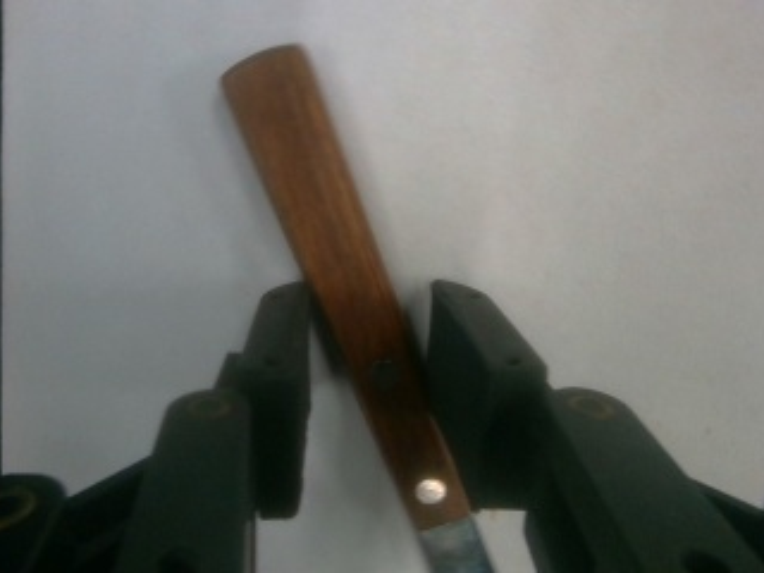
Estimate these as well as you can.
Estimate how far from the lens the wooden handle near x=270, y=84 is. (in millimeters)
92
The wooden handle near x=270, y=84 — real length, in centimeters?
9.2
